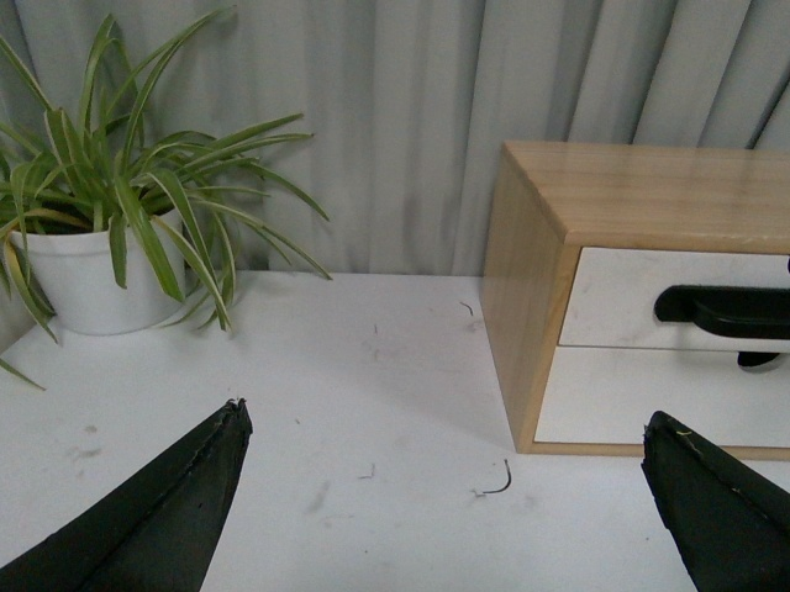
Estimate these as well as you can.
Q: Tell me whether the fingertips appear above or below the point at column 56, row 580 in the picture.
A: above
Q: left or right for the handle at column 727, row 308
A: right
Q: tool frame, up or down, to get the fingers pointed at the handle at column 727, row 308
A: down
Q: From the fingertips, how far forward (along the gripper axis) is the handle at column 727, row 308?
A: roughly 206 millimeters
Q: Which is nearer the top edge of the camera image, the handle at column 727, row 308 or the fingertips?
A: the handle at column 727, row 308
